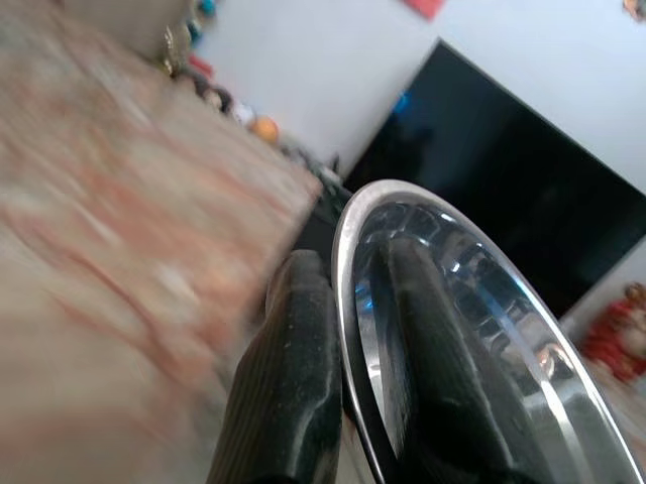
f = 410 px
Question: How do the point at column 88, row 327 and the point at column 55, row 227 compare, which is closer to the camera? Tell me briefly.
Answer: The point at column 88, row 327 sits closer.

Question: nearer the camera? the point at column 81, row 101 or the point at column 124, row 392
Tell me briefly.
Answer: The point at column 124, row 392, it seems.

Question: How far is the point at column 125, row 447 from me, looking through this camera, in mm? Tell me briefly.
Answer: It's 194 mm away.

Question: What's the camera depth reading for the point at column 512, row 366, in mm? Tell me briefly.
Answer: The point at column 512, row 366 sits about 187 mm away.

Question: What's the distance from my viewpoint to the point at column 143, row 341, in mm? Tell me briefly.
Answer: That's 252 mm.

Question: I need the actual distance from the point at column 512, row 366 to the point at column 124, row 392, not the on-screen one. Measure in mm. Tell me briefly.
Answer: Approximately 195 mm.

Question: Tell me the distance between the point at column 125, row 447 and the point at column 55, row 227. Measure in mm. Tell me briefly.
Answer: It's about 172 mm.

